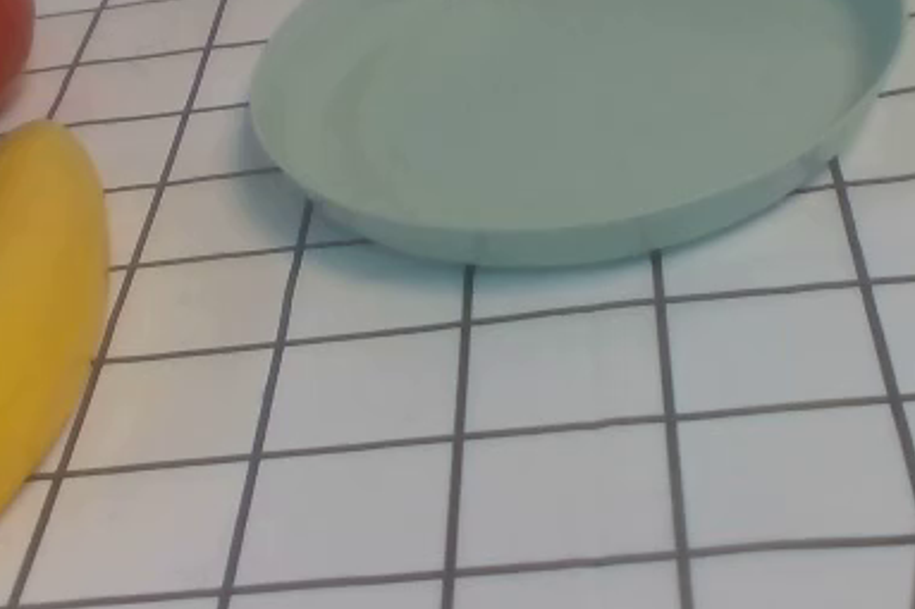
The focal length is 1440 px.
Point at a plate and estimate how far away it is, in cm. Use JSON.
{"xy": [600, 72], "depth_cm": 48.7}
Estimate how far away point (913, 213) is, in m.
0.403
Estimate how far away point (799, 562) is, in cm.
31.5
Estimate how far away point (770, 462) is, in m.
0.339
